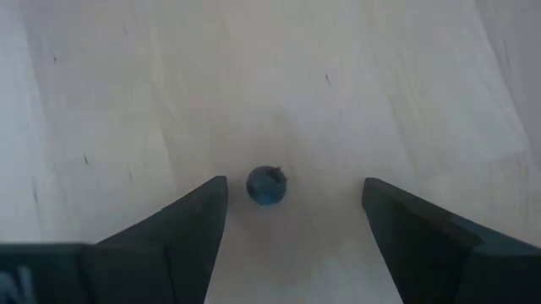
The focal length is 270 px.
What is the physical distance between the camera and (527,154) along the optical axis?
0.335 ft

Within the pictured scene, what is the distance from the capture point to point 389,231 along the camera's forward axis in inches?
3.49

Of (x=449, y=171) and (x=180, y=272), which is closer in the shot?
(x=180, y=272)

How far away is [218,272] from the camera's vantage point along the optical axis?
3.99 inches

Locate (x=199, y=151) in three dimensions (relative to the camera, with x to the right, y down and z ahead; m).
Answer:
(-0.027, 0.001, 0.107)

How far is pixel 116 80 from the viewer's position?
111mm

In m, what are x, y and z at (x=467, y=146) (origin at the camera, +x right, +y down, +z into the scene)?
(0.076, -0.001, 0.103)

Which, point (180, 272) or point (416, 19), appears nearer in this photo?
point (180, 272)

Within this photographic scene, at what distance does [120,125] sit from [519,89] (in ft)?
0.52

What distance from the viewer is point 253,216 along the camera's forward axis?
0.338ft

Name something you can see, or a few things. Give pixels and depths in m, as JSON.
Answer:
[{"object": "small blue-dark berry", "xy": [266, 185], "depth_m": 0.101}]

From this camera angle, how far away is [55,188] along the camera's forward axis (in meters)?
0.11

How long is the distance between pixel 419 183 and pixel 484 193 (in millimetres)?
24

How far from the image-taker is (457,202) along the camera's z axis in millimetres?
101

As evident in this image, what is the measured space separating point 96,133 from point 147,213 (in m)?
0.04

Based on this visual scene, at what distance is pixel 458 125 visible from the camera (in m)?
0.10

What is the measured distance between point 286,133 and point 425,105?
2.17 inches
